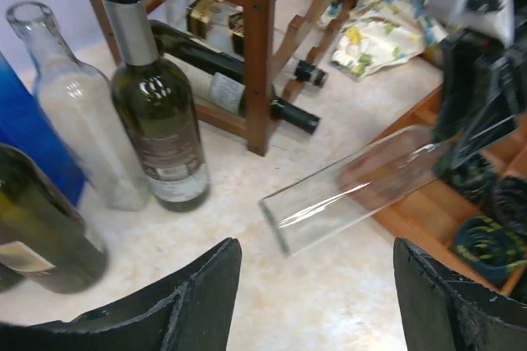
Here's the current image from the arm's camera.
From the wrist camera's view, which side of the wine bottle at pixel <18, 221> faces toward the gripper: right or left? Right
If the wine bottle at pixel <18, 221> slid a bit rightward in the camera's view, would the room between it and the gripper become larger or smaller? Smaller
